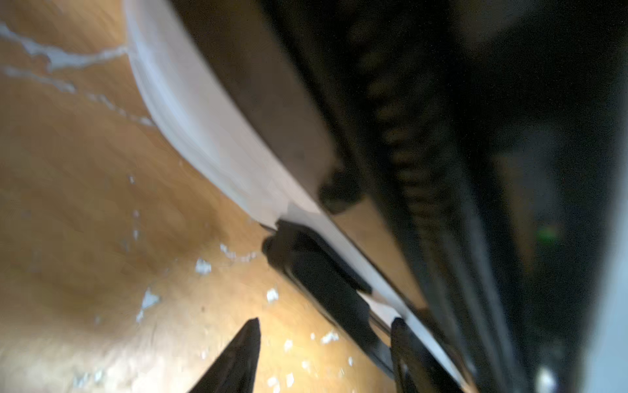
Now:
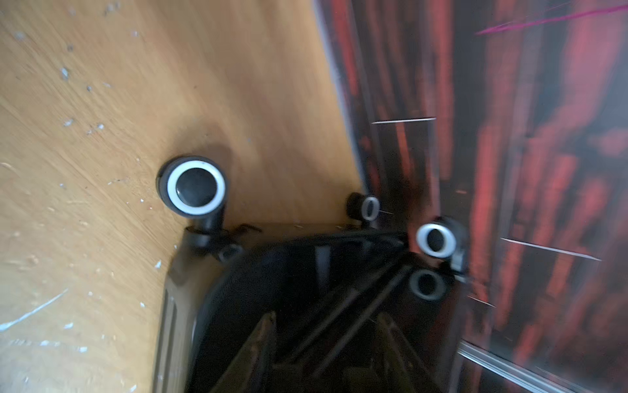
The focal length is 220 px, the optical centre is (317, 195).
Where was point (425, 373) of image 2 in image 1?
on the gripper
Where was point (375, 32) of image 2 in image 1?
out of view
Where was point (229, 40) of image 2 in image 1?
out of view
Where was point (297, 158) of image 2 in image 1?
out of view
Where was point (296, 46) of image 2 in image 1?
out of view
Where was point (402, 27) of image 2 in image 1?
out of view
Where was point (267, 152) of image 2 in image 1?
out of view
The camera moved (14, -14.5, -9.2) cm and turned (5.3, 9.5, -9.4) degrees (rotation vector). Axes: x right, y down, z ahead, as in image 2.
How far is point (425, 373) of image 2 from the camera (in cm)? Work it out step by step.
In image 1: it moves with the camera, so can't triangulate
Depth by eye ≈ 5.8 cm
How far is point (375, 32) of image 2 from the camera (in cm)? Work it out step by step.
In image 1: out of view, so can't triangulate
Depth by eye ≈ 33.4 cm
